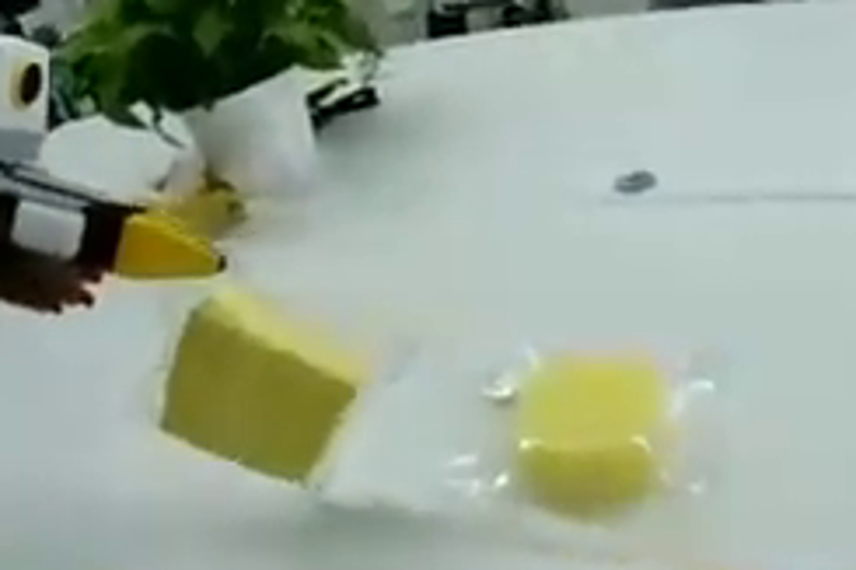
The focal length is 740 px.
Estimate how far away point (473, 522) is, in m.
0.369
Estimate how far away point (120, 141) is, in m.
1.402
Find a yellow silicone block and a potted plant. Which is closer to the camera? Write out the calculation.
Yellow silicone block: at (260, 389), depth ≈ 33.7 cm
Potted plant: at (214, 33), depth ≈ 66.6 cm
Comparison: 33.7 < 66.6
Closer to the camera: yellow silicone block
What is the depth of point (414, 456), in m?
0.425
